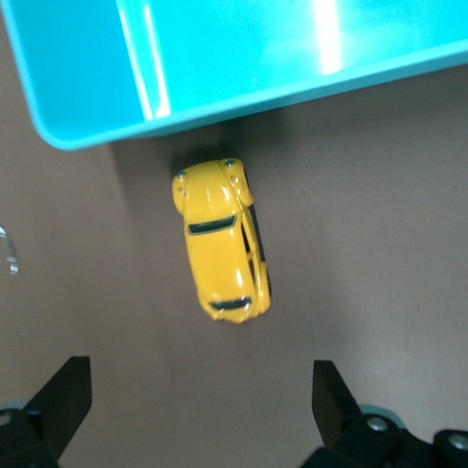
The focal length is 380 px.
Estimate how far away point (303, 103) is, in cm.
23.4
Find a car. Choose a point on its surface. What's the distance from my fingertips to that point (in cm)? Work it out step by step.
Where the fingertips would meet: at (202, 381), depth ≈ 16.4 cm
Car: at (214, 199), depth ≈ 22.8 cm
Forward = object depth - fingertip depth = 22.8 - 16.4 = 6.4 cm
Right of the fingertips ≈ 0.3 cm
Down from the fingertips ≈ -8.6 cm
Straight-line distance = √(forward² + right² + down²) = √(6.4² + 0.3² + (-8.6)²) = 10.7 cm
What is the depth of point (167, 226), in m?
0.266
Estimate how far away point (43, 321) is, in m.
0.297
